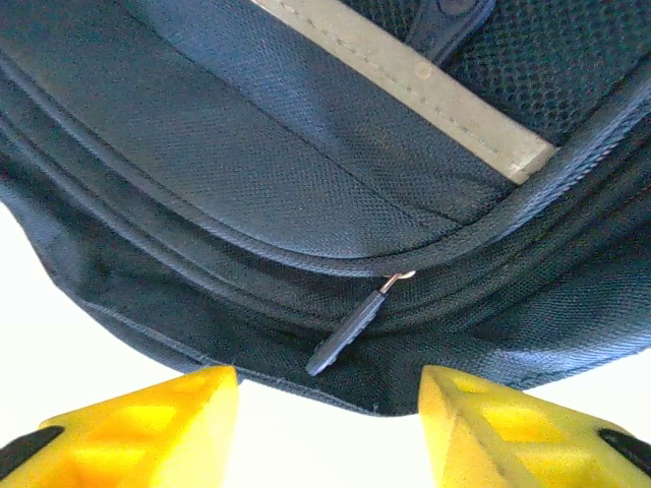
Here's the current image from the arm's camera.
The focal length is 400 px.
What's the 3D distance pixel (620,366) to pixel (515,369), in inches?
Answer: roughly 3.1 inches
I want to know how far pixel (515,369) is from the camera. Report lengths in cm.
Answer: roughly 10.0 centimeters
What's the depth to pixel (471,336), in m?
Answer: roughly 0.105 meters
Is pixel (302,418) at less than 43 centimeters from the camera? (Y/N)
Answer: Y
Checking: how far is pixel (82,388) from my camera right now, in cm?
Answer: roughly 27.8 centimeters
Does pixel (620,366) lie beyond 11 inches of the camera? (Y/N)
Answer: N
